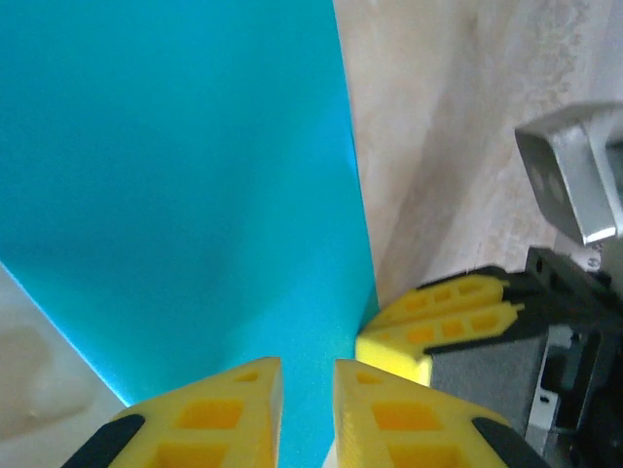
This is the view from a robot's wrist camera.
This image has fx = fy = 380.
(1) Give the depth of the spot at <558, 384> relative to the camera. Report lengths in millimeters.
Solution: Approximately 130 mm.
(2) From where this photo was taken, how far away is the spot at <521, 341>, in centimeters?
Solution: Approximately 11.9 cm.
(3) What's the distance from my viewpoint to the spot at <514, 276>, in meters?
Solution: Approximately 0.165 m.
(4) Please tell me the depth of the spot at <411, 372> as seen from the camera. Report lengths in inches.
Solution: Approximately 5.2 in.
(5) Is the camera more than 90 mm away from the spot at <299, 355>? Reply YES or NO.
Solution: YES.
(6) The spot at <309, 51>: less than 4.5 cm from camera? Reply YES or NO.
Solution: NO.
